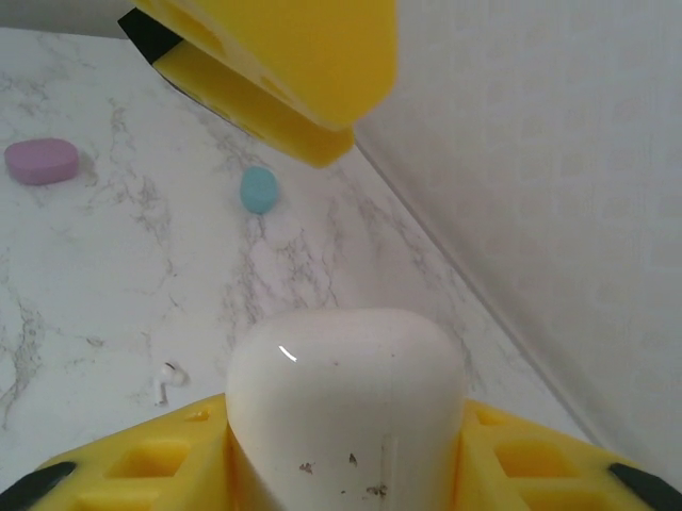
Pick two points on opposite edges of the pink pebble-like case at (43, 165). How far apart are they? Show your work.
Real span ≈ 4.5 cm
Edges: (40, 138), (45, 184)
Apparent span = √((45 − 40)² + (184 − 138)²) = 46 px
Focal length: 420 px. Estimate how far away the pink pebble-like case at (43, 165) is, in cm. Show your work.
Depth = focal length × real span / apparent span = 420 × 4.5 / 46 = 41.1 cm
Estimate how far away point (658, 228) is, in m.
0.409
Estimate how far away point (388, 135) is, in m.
0.660
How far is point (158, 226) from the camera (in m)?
0.430
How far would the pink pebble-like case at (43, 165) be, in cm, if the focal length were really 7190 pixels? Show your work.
Depth = focal length × real span / apparent span = 7190 × 4.5 / 46 = 703.4 cm
